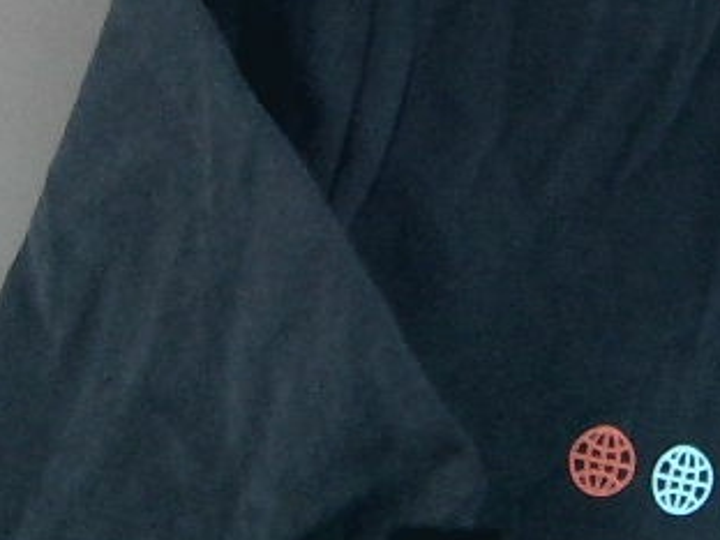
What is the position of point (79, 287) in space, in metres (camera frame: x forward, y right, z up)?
(0.237, -0.062, -0.004)

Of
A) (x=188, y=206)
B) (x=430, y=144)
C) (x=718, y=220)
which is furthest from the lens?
(x=718, y=220)

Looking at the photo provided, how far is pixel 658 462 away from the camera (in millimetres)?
289

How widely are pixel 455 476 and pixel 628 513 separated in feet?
0.34

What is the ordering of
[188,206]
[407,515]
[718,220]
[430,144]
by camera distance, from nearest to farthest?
[407,515]
[188,206]
[430,144]
[718,220]

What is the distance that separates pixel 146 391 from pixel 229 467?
0.082 feet

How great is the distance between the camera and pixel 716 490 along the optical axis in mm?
293

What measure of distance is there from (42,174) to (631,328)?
0.16 m

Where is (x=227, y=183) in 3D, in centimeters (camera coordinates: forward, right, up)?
(22.4, -2.8, 1.8)

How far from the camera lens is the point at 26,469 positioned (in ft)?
0.79

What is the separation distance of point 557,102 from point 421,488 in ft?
0.38

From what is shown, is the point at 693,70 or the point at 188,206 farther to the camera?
the point at 693,70

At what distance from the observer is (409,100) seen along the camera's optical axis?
266 mm

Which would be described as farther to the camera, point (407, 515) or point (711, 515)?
point (711, 515)

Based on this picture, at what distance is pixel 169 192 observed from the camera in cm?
22.9

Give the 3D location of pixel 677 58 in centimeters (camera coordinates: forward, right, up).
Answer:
(27.7, 8.3, 5.5)

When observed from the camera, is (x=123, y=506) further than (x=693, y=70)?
No

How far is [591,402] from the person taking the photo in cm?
28.4

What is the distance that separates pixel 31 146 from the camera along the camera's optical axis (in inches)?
10.24

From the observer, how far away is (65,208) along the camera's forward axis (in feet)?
0.77

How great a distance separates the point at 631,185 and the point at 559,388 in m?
0.06

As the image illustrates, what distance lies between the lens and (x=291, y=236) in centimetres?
22.0

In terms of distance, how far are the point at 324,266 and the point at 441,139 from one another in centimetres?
6.7
